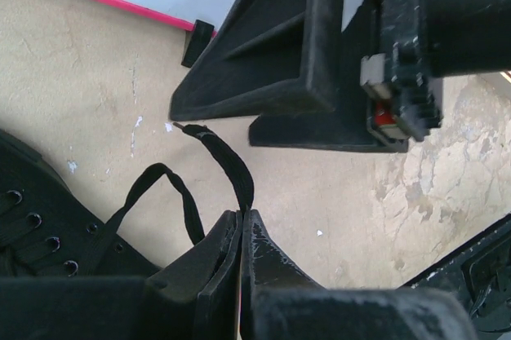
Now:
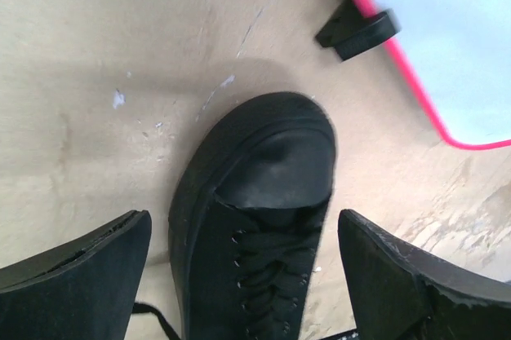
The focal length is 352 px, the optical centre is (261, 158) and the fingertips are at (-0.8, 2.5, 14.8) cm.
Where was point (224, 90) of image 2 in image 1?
[140, 128]
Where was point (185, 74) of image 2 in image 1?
[107, 130]
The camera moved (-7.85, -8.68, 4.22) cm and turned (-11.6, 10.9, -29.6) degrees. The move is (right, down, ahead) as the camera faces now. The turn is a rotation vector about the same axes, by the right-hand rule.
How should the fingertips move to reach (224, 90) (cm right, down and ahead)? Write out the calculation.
In image 1: (140, 128)
Lens distortion: small
Corrected for the turn = (140, 128) rotated by (11.6, -10.9, 29.6) degrees = (108, -33)
Shift in y = -33 - 90 = -123 px
Pixels from centre = -33 - 158 = -191 px
Depth = (focal length × move down - pixels from centre × move ahead) / shift = (352 × (-8.68) - (-191) × 4.22) / (-123) = (-3055.36 - (-806.02)) / (-123) = -2249.34 / (-123) = 18.3 cm
Right of the camera = (x - centre x) × depth / focal length = (224 - 261) × 18.3 / 352 = -1.9 cm
Down from the camera = (y - centre y) × depth / focal length = (90 - 158) × 18.3 / 352 = -3.5 cm
Offset = (right, down, depth) - fingertips = (-1.9, -3.5, 18.3) - (-0.8, 2.5, 14.8) = (-1.1, -6.0, 3.5) cm
Is that point where the fingertips would close? no
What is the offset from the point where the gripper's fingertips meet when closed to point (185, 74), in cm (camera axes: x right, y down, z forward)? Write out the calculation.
In image 1: (107, 130)
Lens distortion: small
Corrected for the turn = (107, 130) rotated by (11.6, -10.9, 29.6) degrees = (70, -54)
Shift in y = -54 - 74 = -128 px
Pixels from centre = -54 - 158 = -212 px
Depth = (focal length × move down - pixels from centre × move ahead) / shift = (352 × (-8.68) - (-212) × 4.22) / (-128) = (-3055.36 - (-894.64)) / (-128) = -2160.72 / (-128) = 16.9 cm
Right of the camera = (x - centre x) × depth / focal length = (185 - 261) × 16.9 / 352 = -3.6 cm
Down from the camera = (y - centre y) × depth / focal length = (74 - 158) × 16.9 / 352 = -4.0 cm
Offset = (right, down, depth) - fingertips = (-3.6, -4.0, 16.9) - (-0.8, 2.5, 14.8) = (-2.8, -6.5, 2.1) cm
Is that point where the fingertips would close? no
